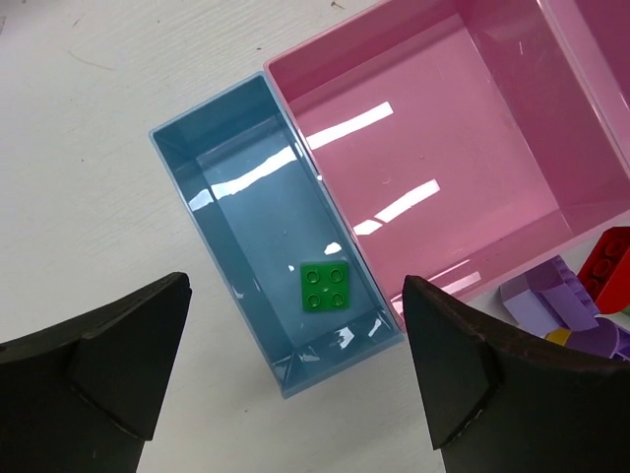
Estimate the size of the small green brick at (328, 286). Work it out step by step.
Actual size ≈ 3.2 cm
Edges: (301, 288), (348, 285)
Size in the image = sqrt((348 - 301)^2 + (288 - 285)^2) = 47 px
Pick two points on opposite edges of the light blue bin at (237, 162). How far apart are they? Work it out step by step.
Actual size ≈ 16.6 cm
Edges: (207, 101), (344, 369)
Size in the image = sqrt((344 - 207)^2 + (369 - 101)^2) = 301 px
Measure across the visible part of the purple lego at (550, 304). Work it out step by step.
Actual size ≈ 4.4 cm
Edges: (519, 322), (583, 287)
Size in the image = sqrt((583 - 519)^2 + (322 - 287)^2) = 73 px
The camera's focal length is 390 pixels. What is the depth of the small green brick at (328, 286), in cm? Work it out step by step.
Depth = focal length * actual size / size in the image = 390 * 3.2 / 47 = 26.6 cm
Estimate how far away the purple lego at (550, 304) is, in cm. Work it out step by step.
Depth = focal length * actual size / size in the image = 390 * 4.4 / 73 = 23.5 cm
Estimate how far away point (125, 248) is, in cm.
29.1
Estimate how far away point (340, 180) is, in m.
0.279
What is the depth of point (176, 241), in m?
0.289
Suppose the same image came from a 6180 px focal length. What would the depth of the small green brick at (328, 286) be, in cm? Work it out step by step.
Depth = focal length * actual size / size in the image = 6180 * 3.2 / 47 = 420.8 cm
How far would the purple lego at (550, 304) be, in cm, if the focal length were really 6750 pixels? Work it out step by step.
Depth = focal length * actual size / size in the image = 6750 * 4.4 / 73 = 406.8 cm
